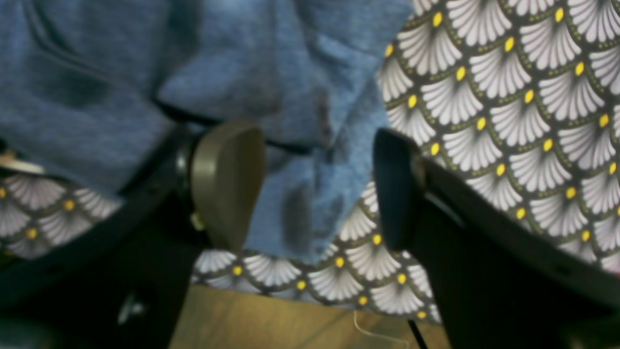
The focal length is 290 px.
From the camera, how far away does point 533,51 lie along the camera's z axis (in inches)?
5.74

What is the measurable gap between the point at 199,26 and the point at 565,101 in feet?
0.60

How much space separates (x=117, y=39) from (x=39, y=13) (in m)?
0.03

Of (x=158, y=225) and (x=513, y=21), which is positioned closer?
(x=158, y=225)

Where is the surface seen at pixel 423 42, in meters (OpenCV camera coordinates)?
(0.056, -0.066, 0.144)

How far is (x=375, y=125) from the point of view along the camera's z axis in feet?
0.48

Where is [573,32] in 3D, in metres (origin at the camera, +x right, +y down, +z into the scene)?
(0.132, -0.071, 0.143)

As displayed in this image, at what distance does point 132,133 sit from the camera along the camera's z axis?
126 millimetres

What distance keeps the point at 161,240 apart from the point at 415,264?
5.78 inches

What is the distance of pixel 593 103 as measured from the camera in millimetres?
151

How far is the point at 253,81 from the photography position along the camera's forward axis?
12.1 cm

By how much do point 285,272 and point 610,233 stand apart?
0.19 meters

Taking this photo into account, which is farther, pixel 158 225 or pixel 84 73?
pixel 84 73

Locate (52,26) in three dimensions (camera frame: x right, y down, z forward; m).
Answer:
(-0.101, -0.058, 0.113)

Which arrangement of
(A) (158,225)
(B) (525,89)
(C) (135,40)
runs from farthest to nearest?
(B) (525,89) → (C) (135,40) → (A) (158,225)

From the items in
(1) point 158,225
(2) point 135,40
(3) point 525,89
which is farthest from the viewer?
(3) point 525,89

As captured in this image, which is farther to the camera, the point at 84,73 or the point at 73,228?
the point at 73,228

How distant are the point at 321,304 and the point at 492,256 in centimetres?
14.0

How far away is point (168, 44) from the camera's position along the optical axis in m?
0.11

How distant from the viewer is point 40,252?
0.548ft

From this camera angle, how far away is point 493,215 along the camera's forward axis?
0.218 feet

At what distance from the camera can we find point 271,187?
5.78 inches

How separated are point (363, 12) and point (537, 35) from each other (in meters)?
0.10
